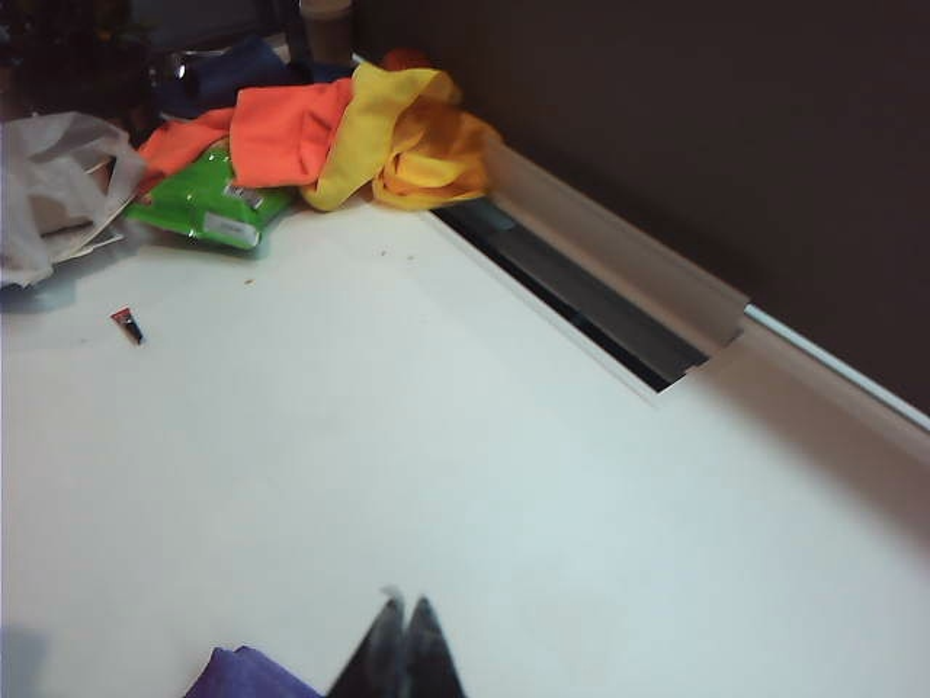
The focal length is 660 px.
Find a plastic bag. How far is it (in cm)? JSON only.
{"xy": [50, 182], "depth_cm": 62.8}
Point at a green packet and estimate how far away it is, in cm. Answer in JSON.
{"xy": [205, 205], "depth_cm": 67.6}
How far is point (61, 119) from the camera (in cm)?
63.6
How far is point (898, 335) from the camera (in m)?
0.50
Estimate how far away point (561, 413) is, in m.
0.55
